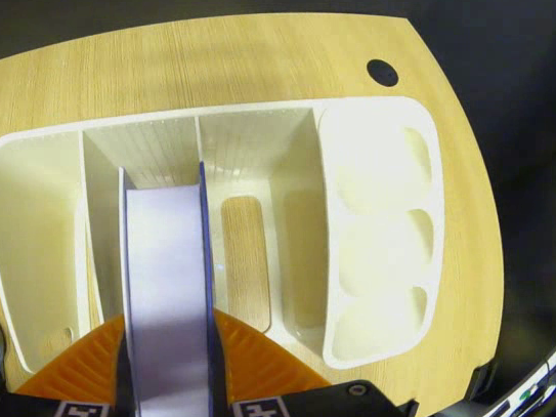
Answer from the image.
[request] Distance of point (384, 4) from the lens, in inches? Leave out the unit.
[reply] 17.4
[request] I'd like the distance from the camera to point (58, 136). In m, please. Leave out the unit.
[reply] 0.185
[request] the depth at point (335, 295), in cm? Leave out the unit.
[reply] 22.9
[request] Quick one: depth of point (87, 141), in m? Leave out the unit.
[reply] 0.193
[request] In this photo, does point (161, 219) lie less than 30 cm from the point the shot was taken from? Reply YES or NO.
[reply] YES
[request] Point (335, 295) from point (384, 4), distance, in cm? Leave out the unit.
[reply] 51.7
